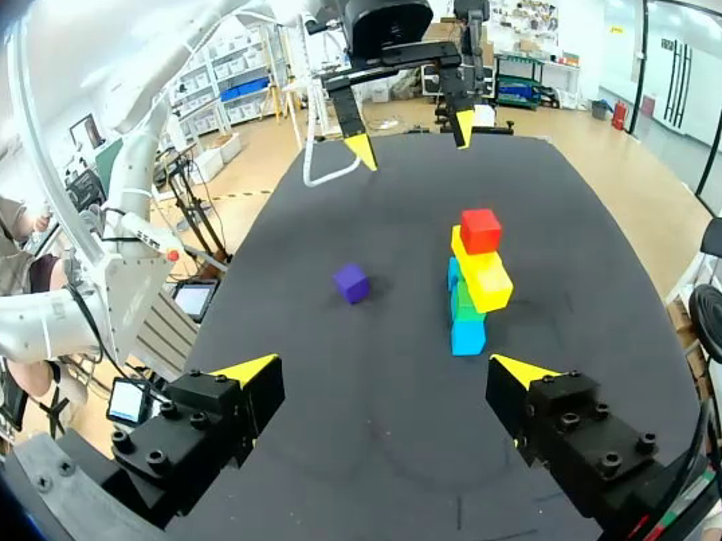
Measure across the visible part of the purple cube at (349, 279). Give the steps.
Physical size ~ 4.8 cm
Edge pixels: (340, 268), (365, 299)
Size in the image = sqrt((365 - 340)**2 + (299 - 268)**2) = 40 px
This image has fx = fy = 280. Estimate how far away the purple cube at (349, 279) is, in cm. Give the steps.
Distance = focal length * physical size / size in the image = 280 * 4.8 / 40 = 33.6 cm
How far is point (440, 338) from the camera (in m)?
0.301
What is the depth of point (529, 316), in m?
0.307
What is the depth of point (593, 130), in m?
2.739
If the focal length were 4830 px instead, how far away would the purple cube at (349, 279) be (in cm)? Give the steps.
Distance = focal length * physical size / size in the image = 4830 * 4.8 / 40 = 579.6 cm
